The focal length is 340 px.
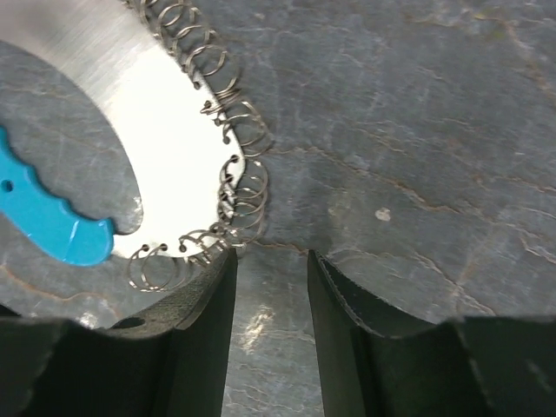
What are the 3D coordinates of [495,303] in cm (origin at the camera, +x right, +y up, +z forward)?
(11.4, -4.9, 17.5)

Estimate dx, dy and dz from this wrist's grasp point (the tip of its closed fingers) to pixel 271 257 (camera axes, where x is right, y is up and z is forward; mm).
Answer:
(-1, -4, 25)

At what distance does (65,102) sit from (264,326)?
0.151m

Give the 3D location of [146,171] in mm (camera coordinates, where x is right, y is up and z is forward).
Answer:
(-65, 19, 169)

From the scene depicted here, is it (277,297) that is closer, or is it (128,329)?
(128,329)

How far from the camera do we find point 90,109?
0.166 metres

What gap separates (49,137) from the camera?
16.8 cm

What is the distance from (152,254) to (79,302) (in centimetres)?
5.0

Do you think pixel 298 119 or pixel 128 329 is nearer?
pixel 128 329

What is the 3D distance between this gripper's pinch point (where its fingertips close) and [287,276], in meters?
0.031

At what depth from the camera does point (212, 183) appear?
6.66 inches

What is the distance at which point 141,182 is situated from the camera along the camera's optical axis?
17.0cm

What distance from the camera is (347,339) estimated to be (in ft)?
0.226

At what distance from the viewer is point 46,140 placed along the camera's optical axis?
0.168 m

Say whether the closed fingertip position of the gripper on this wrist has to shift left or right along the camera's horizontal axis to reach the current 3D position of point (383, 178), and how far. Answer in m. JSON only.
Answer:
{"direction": "right", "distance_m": 0.055}

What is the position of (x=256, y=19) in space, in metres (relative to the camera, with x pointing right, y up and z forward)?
(-0.009, 0.089, 0.158)

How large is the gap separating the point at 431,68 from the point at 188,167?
12.6 centimetres

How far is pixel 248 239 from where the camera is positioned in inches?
6.82

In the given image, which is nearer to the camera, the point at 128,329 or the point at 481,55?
the point at 128,329

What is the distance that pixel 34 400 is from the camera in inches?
1.20

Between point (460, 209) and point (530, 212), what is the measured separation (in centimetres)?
3.5

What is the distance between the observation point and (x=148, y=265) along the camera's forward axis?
0.177 m

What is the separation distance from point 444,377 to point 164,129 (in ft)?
0.521

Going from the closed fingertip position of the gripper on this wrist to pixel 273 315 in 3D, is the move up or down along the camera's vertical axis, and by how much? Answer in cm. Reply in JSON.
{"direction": "down", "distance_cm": 3.5}

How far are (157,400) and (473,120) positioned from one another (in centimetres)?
17.3
